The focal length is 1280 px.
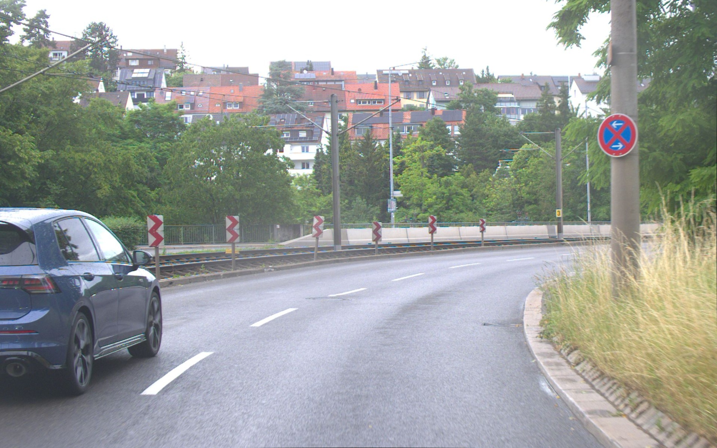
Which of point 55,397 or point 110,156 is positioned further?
point 110,156

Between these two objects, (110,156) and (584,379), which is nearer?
(584,379)

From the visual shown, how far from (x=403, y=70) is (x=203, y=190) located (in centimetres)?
1685

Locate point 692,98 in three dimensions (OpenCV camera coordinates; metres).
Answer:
(7.06, -2.53, 26.85)

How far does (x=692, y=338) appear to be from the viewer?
317 inches

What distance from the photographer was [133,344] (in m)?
11.4

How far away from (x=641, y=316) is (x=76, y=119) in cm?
5282

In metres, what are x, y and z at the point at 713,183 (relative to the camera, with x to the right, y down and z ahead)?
(6.95, -0.70, 24.89)

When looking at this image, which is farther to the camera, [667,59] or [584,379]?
[667,59]

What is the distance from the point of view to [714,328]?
7.84 meters

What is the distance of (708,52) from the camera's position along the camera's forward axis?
24.2 meters

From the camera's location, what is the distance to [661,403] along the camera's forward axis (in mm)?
8287

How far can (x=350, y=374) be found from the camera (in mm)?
11455

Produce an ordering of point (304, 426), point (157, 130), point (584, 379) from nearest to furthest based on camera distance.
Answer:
point (304, 426)
point (584, 379)
point (157, 130)

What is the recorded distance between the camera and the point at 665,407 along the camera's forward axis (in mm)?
8111

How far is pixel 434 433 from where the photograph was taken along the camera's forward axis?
8.49 metres

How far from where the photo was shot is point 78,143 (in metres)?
60.6

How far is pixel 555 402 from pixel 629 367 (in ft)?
2.87

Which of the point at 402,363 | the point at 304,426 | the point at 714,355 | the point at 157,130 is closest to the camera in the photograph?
the point at 714,355

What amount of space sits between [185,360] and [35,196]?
158ft

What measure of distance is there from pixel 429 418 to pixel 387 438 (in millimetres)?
865

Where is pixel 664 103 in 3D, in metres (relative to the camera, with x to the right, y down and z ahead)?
(7.08, -2.64, 29.41)

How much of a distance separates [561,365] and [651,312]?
1.73m
